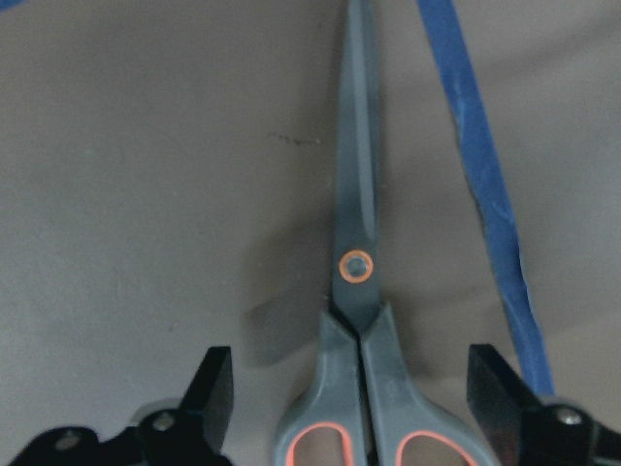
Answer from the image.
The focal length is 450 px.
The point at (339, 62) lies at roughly 13.2 cm from the camera.
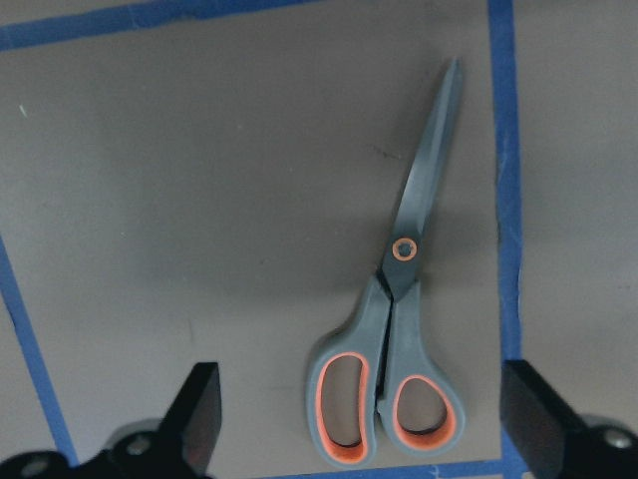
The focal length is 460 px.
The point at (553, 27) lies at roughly 18.0 cm from the camera.
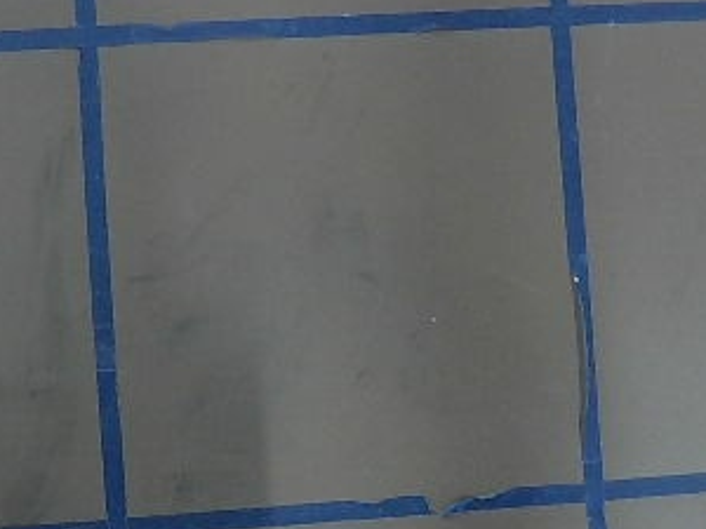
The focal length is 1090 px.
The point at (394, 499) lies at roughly 53.8 cm from the camera.
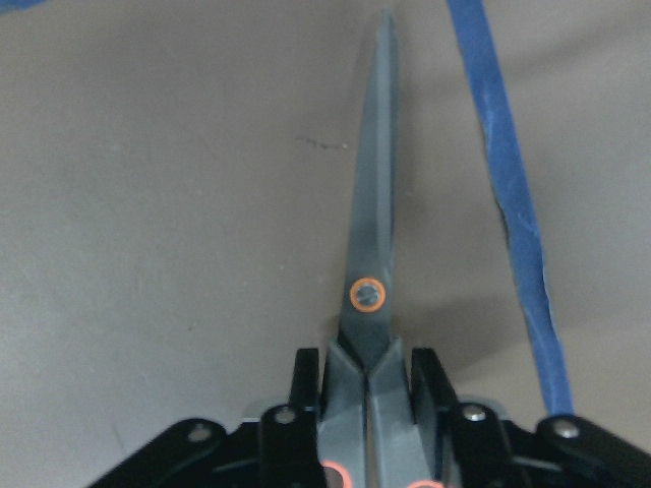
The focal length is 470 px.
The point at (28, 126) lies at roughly 14.1 cm from the camera.
